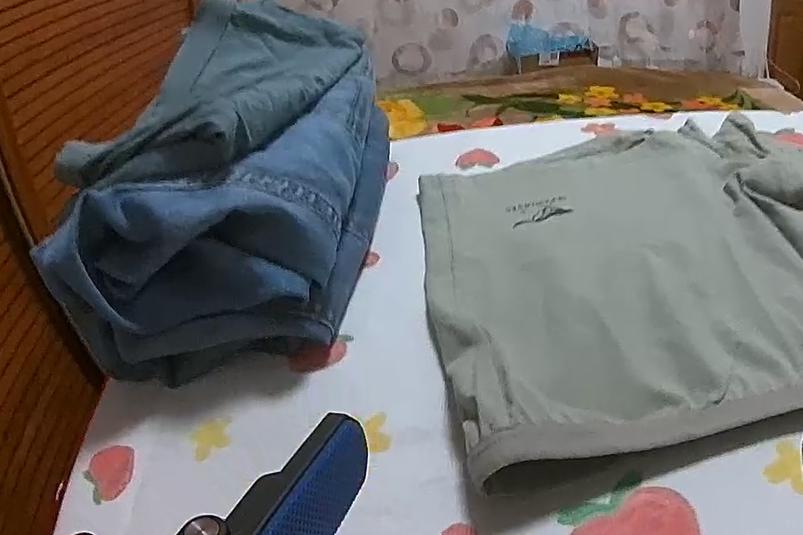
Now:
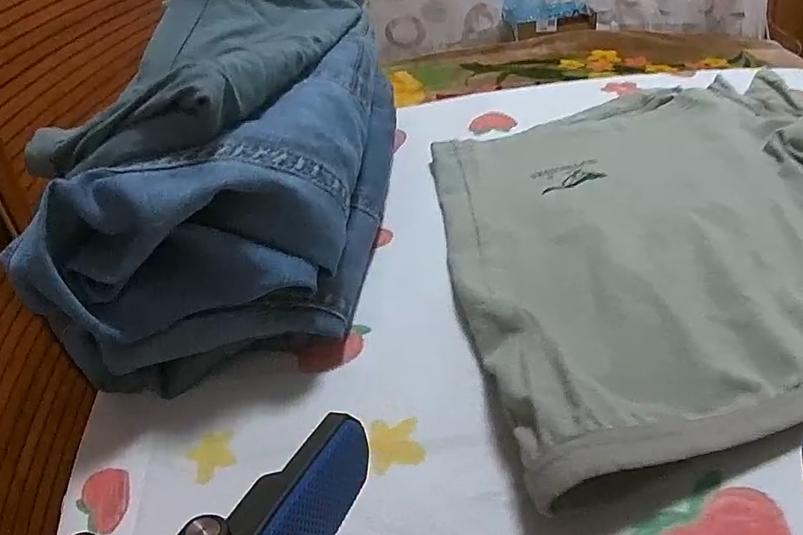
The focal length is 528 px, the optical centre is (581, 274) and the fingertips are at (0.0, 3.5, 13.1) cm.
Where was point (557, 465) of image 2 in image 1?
[491, 450]
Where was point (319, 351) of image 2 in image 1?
[308, 354]
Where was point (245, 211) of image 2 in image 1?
[251, 230]
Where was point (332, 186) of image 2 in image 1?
[326, 213]
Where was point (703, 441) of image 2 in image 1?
[623, 442]
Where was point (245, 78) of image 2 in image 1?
[255, 115]
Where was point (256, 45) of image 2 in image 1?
[265, 83]
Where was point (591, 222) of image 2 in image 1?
[553, 253]
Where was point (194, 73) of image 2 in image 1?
[211, 109]
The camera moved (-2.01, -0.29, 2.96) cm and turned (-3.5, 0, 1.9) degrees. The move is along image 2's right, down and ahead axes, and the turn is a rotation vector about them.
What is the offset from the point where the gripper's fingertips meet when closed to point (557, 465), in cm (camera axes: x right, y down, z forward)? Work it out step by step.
In image 1: (491, 450)
Lens distortion: small
Without the rotation = (491, 450) rotated by (3.5, 0, -1.9) degrees = (498, 418)
Shift in x = 498 - 557 = -59 px
Pixels from centre = 498 - 581 = -83 px
Depth = (focal length * move right - pixels from centre * move ahead) / shift = (528 * (-2.01) - (-83) * 2.96) / (-59) = (-1061.28 - (-245.68)) / (-59) = -815.6 / (-59) = 13.8 cm
Right of the camera ≈ -0.7 cm
Down from the camera ≈ 5.3 cm
Offset = (right, down, depth) - fingertips = (-0.7, 5.3, 13.8) - (0.0, 3.5, 13.1) = (-0.7, 1.8, 0.7) cm
Would the fingertips close on that exact spot? no
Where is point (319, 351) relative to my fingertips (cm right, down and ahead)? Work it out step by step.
In image 1: (308, 354)
Lens distortion: too large to triangulate
Depth ≈ 19.7 cm
Right of the camera ≈ -10.9 cm
Down from the camera ≈ 3.2 cm
Offset = (right, down, depth) - fingertips = (-10.9, 3.2, 19.7) - (0.0, 3.5, 13.1) = (-10.9, -0.3, 6.6) cm
Would the fingertips close on that exact spot? no
